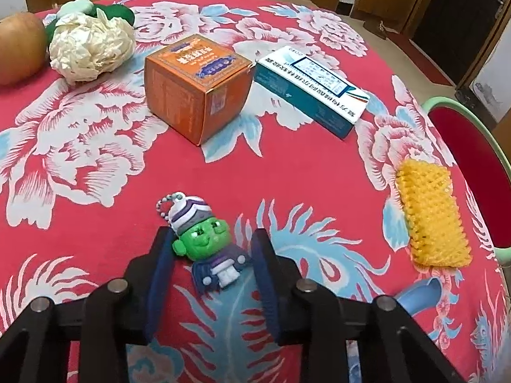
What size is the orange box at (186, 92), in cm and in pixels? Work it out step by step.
Physical span: about 6.0 cm
Edges: (165, 122), (222, 45)
Span in the image = sqrt((222 - 165)^2 + (122 - 45)^2) = 96 px
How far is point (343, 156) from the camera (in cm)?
17.5
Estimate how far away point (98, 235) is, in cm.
12.5
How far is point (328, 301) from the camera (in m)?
0.068
